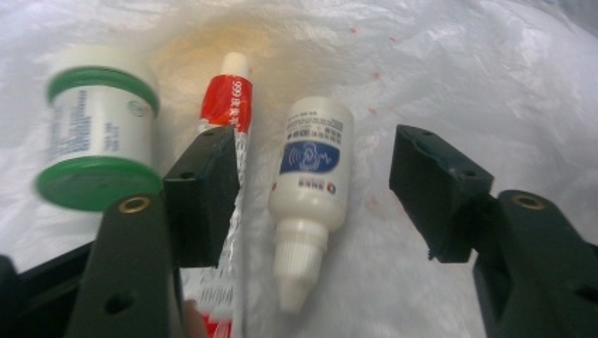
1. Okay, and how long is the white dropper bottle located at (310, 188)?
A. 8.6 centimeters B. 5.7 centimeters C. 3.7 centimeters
A
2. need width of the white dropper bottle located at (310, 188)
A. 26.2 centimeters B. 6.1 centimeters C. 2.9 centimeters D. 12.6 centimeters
C
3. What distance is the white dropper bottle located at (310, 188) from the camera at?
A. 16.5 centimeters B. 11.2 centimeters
B
